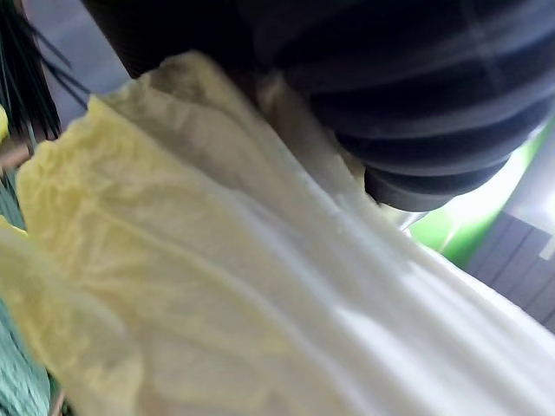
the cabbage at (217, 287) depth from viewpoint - 3.0 inches.
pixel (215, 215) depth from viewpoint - 3.2 inches.
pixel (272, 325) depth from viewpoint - 2.8 inches.
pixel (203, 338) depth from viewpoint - 3.0 inches.
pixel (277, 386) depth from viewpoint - 2.6 inches.
